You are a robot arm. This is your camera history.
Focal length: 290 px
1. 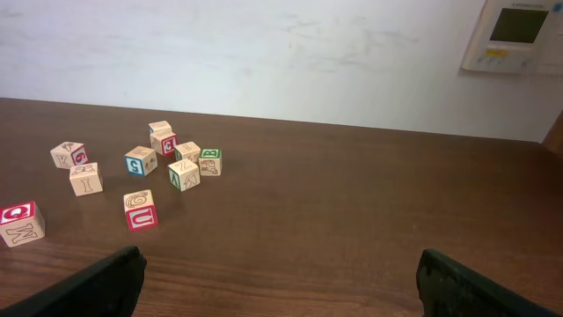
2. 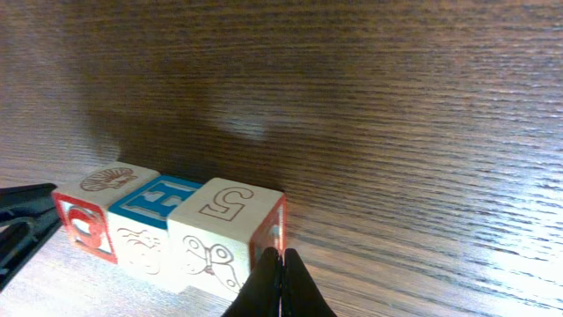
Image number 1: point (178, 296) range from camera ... 26 cm
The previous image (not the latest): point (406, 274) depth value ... 30 cm
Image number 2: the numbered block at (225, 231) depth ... 9 cm
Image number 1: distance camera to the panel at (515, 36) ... 51 cm
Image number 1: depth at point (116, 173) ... 42 cm
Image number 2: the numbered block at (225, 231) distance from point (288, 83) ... 5 cm
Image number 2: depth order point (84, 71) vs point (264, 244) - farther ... point (84, 71)
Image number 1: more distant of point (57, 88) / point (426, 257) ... point (57, 88)
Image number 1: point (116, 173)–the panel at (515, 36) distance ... 72 cm
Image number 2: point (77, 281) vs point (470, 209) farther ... point (77, 281)
